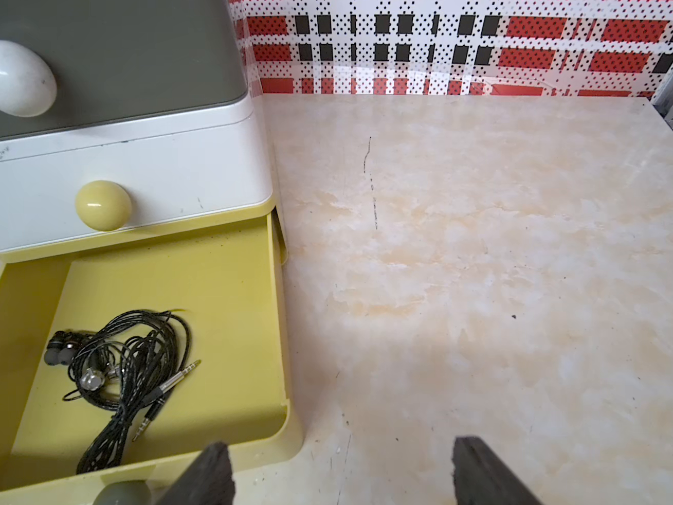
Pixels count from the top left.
(1) What's the distance between the gripper's fingertips and the pulled-out mustard plastic bottom tier at (5, 440)?
Solution: 10.5 inches.
(2) How far apart sideways are the gripper tips and the round grey knob at (122, 503), and in what direction?
Solution: 4.6 inches to the left.
(3) By how much should the gripper move forward to bring its tips level with the round grey knob at (122, 503)?
Solution: 1.9 inches.
(4) Is it an upward or downward move in the gripper's image to point at the round grey knob at (122, 503)?
Solution: Down.
